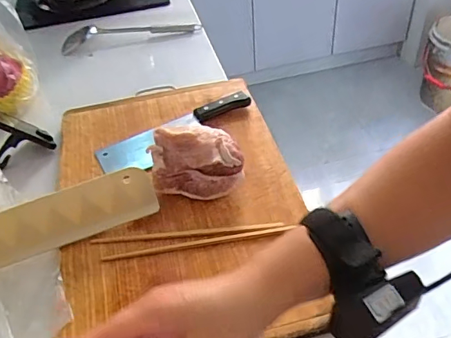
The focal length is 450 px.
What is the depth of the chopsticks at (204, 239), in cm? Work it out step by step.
Opposite edges: (91, 245), (292, 226)
True span ≈ 26.6 cm
Span in the image = √((292 - 91)² + (245 - 226)²) = 202 px
Distance from the camera = focal length · true span / span in the image = 450 · 26.6 / 202 = 59.3 cm
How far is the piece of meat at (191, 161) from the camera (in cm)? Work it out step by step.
Opposite edges: (152, 161), (244, 161)
True span ≈ 13.1 cm
Span in the image = 244 - 152 = 92 px
Distance from the camera = focal length · true span / span in the image = 450 · 13.1 / 92 = 64.1 cm
